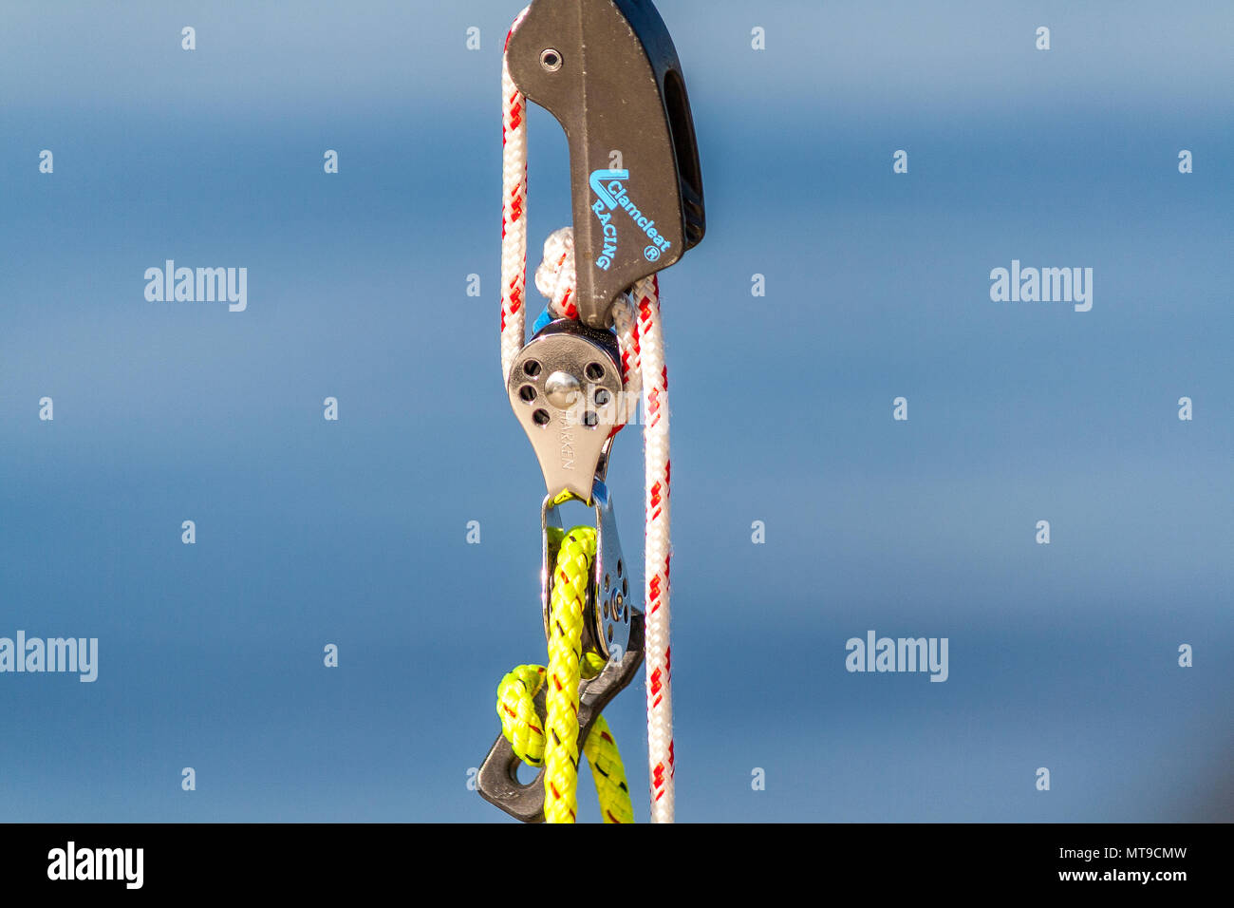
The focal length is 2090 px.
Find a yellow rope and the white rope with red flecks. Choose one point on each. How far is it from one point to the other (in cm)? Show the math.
Yellow rope: at (564, 697), depth ≈ 37.2 cm
White rope with red flecks: at (637, 381), depth ≈ 37.0 cm
Difference in the image plane ≈ 5.8 cm
Depth difference = 37.2 - 37.0 = 0.2 cm
Total distance = √(difference in the image plane² + depth difference²) = √(5.8² + 0.2²) = 5.8 cm
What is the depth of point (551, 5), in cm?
35.1
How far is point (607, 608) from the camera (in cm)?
37.6
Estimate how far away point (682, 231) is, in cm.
35.9
